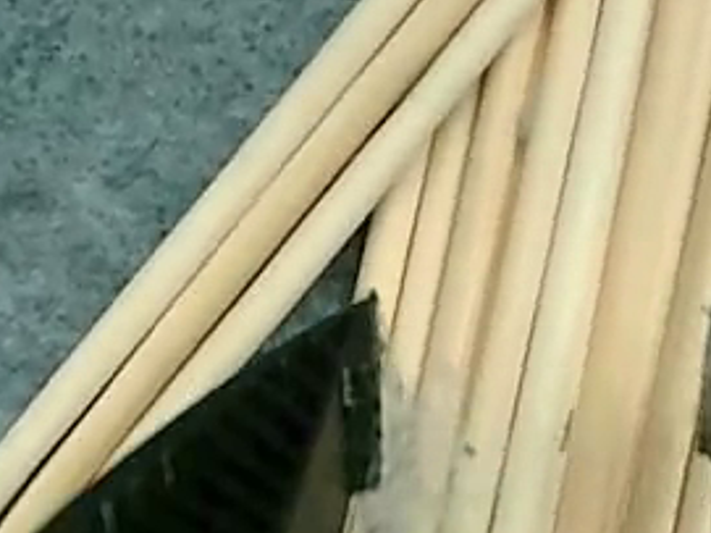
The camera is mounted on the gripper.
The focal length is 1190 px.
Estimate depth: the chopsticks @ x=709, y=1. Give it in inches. 5.4 inches
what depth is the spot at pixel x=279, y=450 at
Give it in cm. 11.1 centimeters
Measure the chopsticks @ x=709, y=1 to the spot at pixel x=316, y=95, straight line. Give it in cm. 4.8 centimeters
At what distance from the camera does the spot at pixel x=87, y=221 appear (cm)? 14.8 centimeters
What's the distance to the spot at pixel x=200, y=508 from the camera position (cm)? 10.3 centimeters
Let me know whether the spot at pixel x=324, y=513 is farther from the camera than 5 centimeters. Yes
